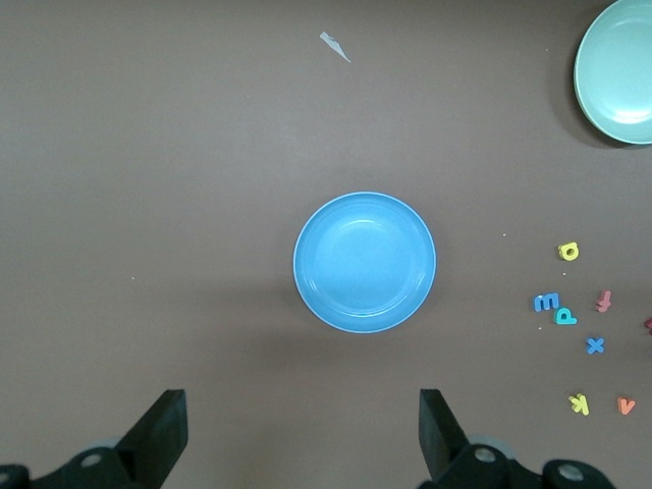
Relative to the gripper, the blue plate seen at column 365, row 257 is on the right.
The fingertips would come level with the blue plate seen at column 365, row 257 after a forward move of 15.7 in.
